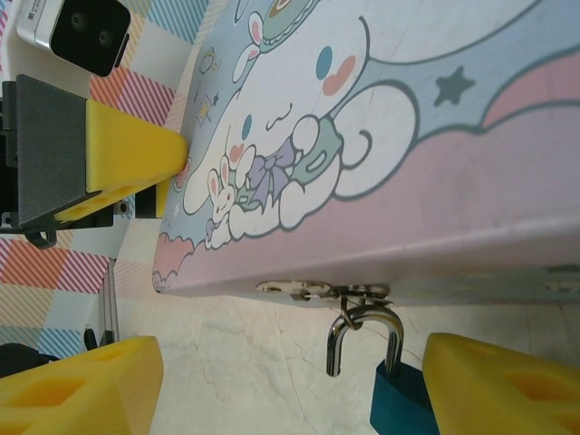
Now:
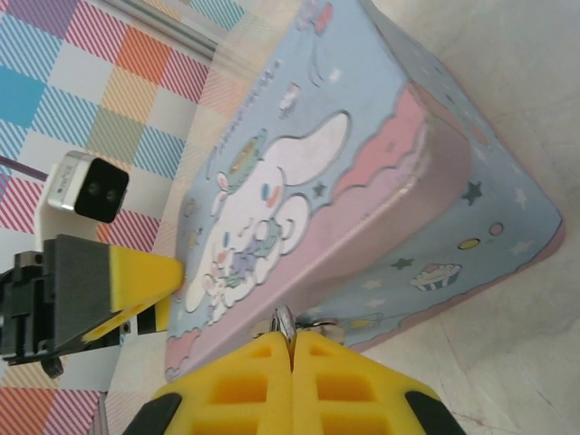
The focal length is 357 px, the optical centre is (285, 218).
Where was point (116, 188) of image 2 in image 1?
[111, 27]
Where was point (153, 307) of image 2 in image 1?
[153, 188]
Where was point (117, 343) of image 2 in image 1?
[110, 224]
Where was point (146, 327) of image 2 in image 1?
[147, 209]
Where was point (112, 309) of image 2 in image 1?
[88, 188]
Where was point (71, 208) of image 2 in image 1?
[46, 45]
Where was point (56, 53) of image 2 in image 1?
out of view
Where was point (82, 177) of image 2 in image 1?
[59, 1]
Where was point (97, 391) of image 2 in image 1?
[107, 257]
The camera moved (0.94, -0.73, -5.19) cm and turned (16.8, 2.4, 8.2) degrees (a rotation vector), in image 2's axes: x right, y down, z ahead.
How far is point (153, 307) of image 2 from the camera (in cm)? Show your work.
In image 1: (153, 188)
Lens distortion: small
Corrected for the turn = (153, 188) rotated by (-16.8, -2.4, -8.2) degrees = (136, 315)
Parallax in x = 136 - 153 = -17 px
Pixels from centre = 136 - 285 = -149 px
Depth = (focal length × move right - pixels from centre × move ahead) / parallax = (357 × 0.94 - (-149) × (-5.19)) / (-17) = (335.58 - 773.31) / (-17) = -437.73 / (-17) = 25.7 cm
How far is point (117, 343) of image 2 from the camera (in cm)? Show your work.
In image 1: (110, 224)
Lens distortion: small
Corrected for the turn = (110, 224) rotated by (-16.8, -2.4, -8.2) degrees = (90, 362)
Parallax in x = 90 - 117 = -27 px
Pixels from centre = 90 - 285 = -195 px
Depth = (focal length × move right - pixels from centre × move ahead) / parallax = (357 × 0.94 - (-195) × (-5.19)) / (-27) = (335.58 - 1012.05) / (-27) = -676.47 / (-27) = 25.1 cm
